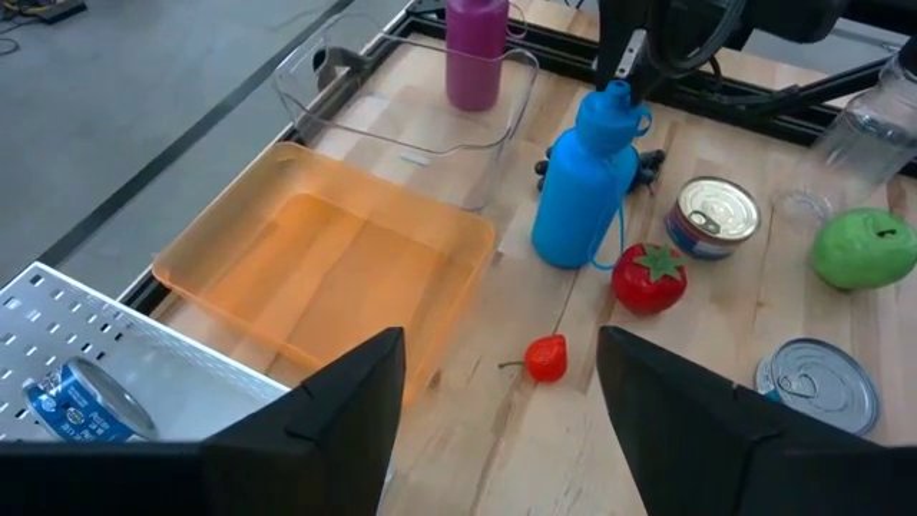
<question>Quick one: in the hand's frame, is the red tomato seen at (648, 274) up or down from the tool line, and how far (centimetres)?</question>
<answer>In the gripper frame, the vertical correction needed to align with the red tomato seen at (648, 274) is 9.7 cm down.</answer>
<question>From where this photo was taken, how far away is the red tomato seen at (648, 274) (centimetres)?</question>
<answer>About 41.6 cm.</answer>
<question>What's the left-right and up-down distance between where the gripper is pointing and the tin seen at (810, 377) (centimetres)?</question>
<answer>Just 28.7 cm to the right and 17.2 cm down.</answer>
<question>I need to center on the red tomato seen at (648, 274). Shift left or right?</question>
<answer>Hmm, right.</answer>
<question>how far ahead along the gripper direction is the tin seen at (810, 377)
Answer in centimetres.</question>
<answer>24.1 cm in the pointing direction.</answer>
